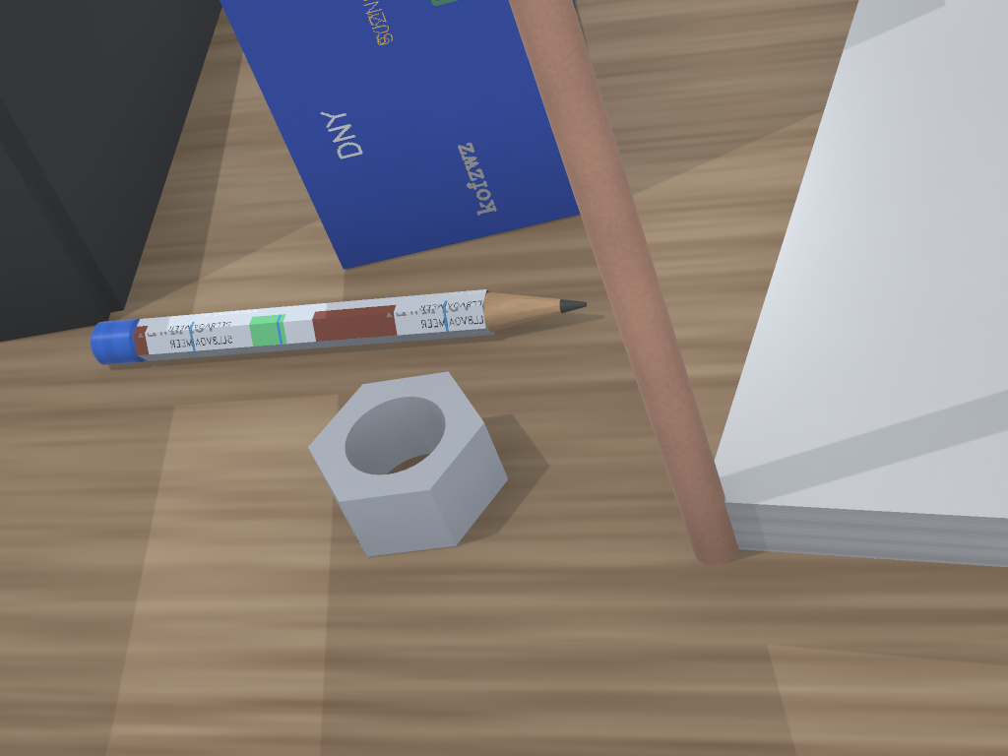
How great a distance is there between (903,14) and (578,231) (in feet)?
0.293

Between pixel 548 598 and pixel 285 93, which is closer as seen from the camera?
pixel 548 598

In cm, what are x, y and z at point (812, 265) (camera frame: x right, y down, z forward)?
(6.2, -2.3, 37.0)

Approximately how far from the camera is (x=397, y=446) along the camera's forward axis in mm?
380

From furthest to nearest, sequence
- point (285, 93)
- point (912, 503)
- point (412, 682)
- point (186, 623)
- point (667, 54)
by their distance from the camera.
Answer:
1. point (667, 54)
2. point (285, 93)
3. point (186, 623)
4. point (412, 682)
5. point (912, 503)

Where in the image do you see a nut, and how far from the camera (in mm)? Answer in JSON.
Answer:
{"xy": [397, 437], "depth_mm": 378}

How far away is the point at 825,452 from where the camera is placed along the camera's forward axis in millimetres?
333

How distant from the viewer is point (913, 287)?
357 millimetres

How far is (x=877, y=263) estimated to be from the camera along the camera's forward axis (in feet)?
1.196

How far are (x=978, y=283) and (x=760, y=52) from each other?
118mm

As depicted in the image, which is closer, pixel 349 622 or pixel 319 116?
pixel 349 622

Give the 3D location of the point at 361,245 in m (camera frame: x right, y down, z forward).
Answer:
(-0.033, -0.031, 0.429)

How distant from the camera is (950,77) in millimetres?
400

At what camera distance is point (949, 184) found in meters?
0.375

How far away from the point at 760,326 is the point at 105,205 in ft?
0.568

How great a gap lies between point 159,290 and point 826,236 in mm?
168

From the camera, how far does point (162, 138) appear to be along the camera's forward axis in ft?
1.595

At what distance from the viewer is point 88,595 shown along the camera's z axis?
1.251 ft
